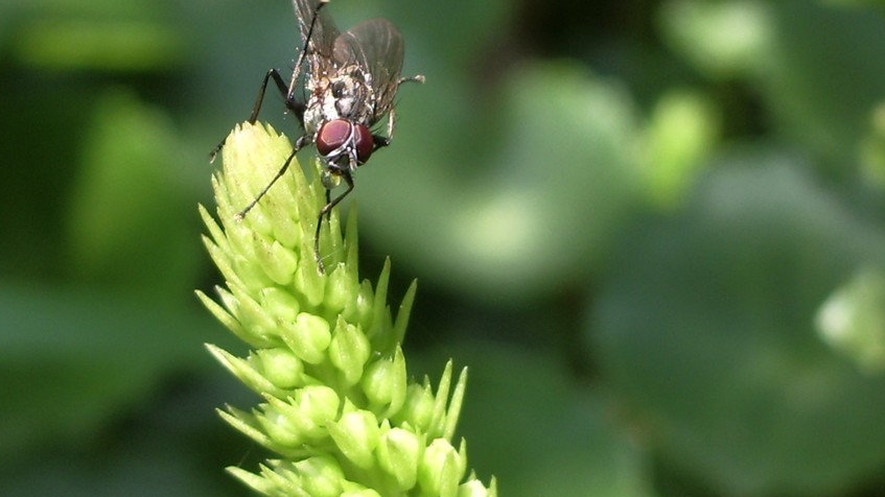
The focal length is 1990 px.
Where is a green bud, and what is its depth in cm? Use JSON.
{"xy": [348, 350], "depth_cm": 6.5}
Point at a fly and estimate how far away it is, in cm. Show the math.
Location: (335, 94)
Edge pixels: (321, 269), (327, 0)
Span in the image = sqrt((327 - 321)^2 + (269 - 0)^2) = 269 px
Actual span: about 1.1 cm
Distance from the camera = focal length * actual span / span in the image = 1990 * 1.1 / 269 = 8.1 cm
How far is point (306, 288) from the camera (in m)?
0.066
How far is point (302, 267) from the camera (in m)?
0.066
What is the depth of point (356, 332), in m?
0.065
